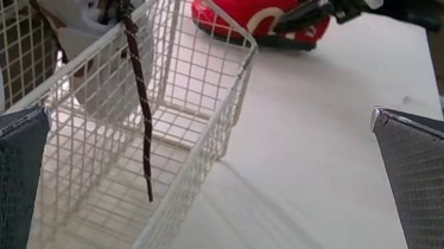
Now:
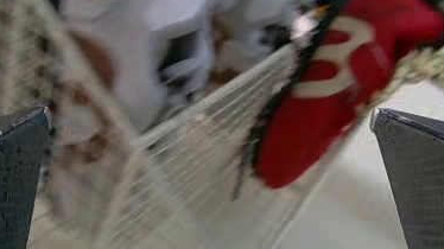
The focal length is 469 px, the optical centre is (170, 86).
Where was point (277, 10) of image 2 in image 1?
out of view
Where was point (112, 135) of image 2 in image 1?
out of view
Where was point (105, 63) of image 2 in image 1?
out of view
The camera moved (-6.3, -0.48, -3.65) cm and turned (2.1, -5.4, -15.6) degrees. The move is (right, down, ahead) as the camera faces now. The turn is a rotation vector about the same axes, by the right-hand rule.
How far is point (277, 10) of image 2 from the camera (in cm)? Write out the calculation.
In image 1: out of view, so can't triangulate
Depth by eye ≈ 27.9 cm
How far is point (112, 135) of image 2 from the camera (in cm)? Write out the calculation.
In image 1: out of view, so can't triangulate
Depth by eye ≈ 19.3 cm
